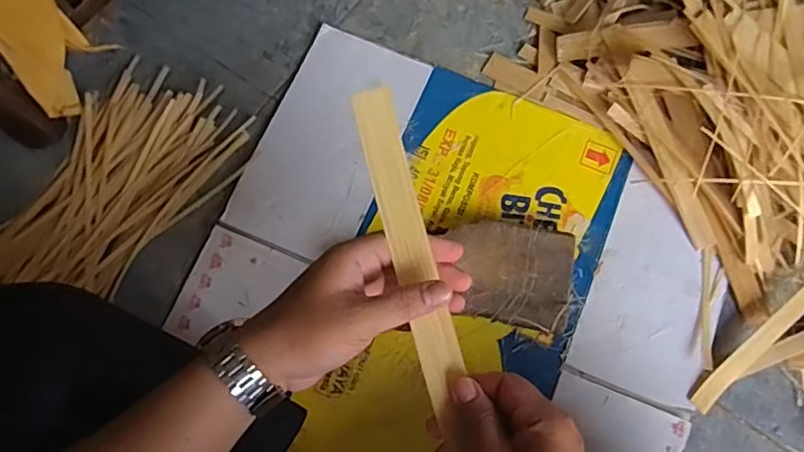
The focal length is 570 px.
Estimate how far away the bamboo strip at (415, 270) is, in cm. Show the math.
Edge pixels: (355, 92), (444, 425)
Physical size ≈ 23.1 cm
Apparent size = √((444 - 355)² + (425 - 92)²) = 345 px
Depth = focal length · physical size / apparent size = 570 · 23.1 / 345 = 38.2 cm
